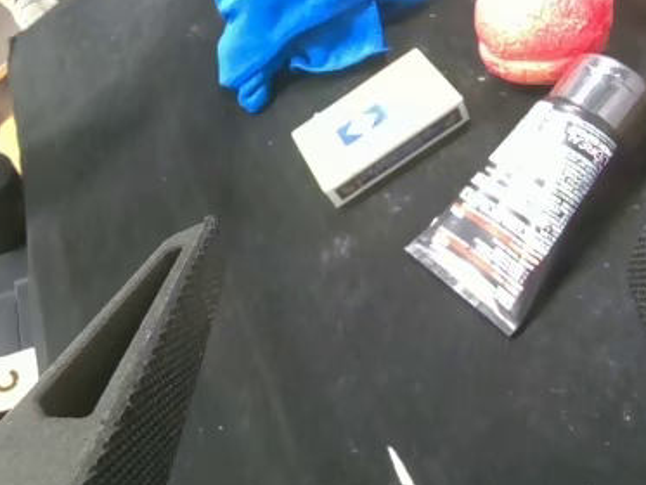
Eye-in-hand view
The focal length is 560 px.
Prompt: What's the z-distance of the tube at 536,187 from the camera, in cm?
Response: 25 centimeters.

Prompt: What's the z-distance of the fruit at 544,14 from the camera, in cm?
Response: 27 centimeters.

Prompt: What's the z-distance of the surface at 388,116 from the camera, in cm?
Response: 34 centimeters.

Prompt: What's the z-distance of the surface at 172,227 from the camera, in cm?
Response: 41 centimeters.

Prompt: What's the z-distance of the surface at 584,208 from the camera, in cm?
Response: 25 centimeters.

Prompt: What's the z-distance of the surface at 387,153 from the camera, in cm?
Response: 33 centimeters.

